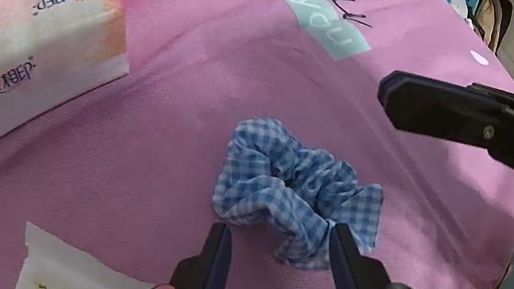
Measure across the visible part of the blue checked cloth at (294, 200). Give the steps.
Physical span ≈ 8.1 cm
Edges: (225, 157), (372, 249)
Apparent span = √((372 − 225)² + (249 − 157)²) = 173 px
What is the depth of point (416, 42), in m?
0.280
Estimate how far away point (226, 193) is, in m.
0.136
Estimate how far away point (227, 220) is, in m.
0.141
